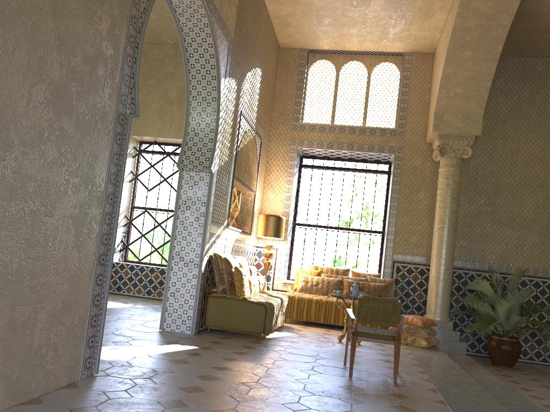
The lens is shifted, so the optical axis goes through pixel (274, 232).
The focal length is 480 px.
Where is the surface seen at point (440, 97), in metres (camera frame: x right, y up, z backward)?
(4.22, 3.43, -12.12)

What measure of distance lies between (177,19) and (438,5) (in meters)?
6.48

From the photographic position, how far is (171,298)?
9083mm

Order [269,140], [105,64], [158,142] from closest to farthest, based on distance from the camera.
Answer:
[105,64], [269,140], [158,142]

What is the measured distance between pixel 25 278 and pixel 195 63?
593cm

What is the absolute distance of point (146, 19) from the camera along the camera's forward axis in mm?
5876

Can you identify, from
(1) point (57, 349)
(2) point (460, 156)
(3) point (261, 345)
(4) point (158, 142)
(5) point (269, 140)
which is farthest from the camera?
(4) point (158, 142)

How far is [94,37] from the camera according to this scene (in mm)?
4906

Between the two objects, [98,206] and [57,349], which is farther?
[98,206]

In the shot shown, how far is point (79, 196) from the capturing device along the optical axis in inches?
194

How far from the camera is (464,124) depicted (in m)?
12.2

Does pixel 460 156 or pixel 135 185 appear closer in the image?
pixel 460 156

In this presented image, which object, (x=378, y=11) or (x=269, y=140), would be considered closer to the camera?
(x=378, y=11)

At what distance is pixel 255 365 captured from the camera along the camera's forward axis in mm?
7002

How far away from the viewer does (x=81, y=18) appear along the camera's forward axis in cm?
466

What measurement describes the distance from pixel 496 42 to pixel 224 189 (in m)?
7.07

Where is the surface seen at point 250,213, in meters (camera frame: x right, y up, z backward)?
(-0.66, 0.51, -12.89)

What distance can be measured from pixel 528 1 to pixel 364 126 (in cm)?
486

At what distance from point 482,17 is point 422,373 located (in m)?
7.78

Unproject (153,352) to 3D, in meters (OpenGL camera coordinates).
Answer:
(-1.83, -1.80, -7.14)

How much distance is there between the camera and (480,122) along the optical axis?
1216 centimetres

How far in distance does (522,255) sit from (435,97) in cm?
483

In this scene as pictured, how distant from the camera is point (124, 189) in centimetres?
1494
